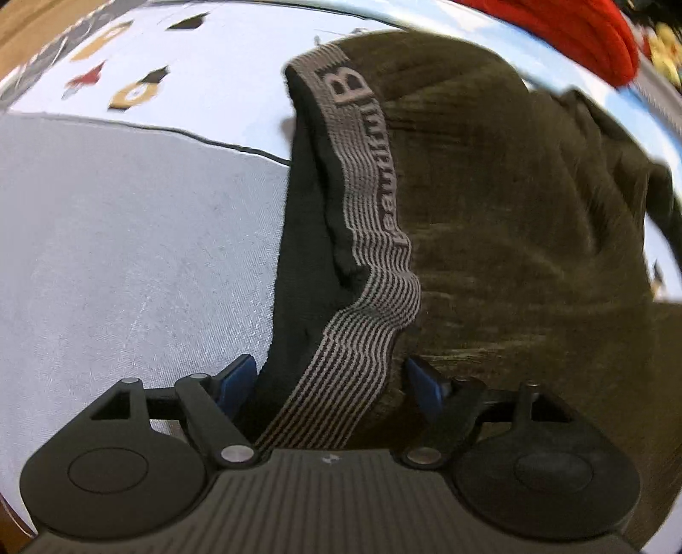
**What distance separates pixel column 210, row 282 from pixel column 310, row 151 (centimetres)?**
9.6 centimetres

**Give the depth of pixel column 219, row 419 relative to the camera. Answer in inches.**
2.9 inches

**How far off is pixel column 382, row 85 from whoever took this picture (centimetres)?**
16.7 centimetres

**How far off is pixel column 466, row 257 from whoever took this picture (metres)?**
0.164 metres

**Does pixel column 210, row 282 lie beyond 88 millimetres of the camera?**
yes

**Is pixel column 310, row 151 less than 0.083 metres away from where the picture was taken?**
no

